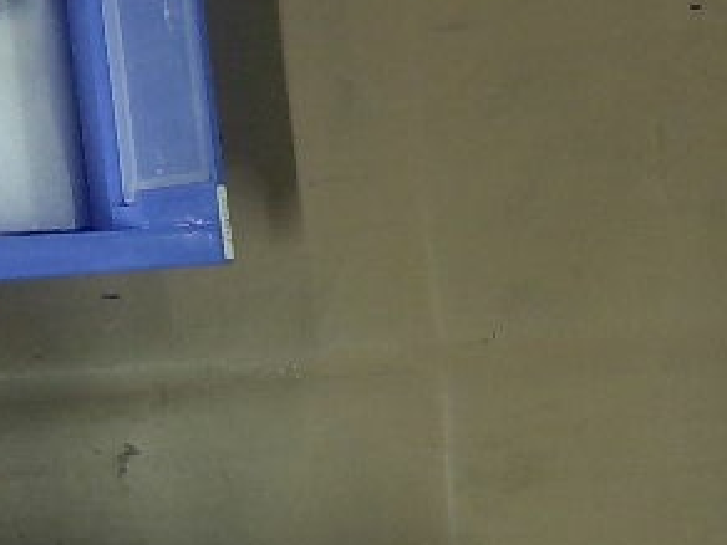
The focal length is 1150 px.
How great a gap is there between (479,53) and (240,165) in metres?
0.10

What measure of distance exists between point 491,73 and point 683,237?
0.09 meters

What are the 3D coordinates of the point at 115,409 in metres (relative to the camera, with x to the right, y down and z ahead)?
(-0.093, 0.052, 0.435)

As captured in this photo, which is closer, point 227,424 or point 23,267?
point 23,267

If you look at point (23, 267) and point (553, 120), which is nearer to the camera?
point (23, 267)

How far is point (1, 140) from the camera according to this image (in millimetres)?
422

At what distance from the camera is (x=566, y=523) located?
0.43 m

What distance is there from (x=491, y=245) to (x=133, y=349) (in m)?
0.14

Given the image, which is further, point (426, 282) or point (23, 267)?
point (426, 282)

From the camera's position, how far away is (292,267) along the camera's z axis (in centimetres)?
43.2

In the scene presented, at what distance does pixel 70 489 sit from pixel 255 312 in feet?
0.32

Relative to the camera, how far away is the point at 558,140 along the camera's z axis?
42.9 centimetres

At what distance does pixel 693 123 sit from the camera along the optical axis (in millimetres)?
427

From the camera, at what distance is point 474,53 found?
0.43 meters

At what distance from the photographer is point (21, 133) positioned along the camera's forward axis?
1.384 ft

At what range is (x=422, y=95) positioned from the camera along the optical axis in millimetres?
430

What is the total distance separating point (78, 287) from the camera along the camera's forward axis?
1.426ft

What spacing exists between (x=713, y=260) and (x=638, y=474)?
85 mm

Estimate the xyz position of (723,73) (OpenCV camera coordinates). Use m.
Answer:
(0.132, -0.073, 0.427)

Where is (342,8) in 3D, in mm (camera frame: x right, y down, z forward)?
(-7, -95, 431)

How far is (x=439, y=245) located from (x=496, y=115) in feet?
0.17
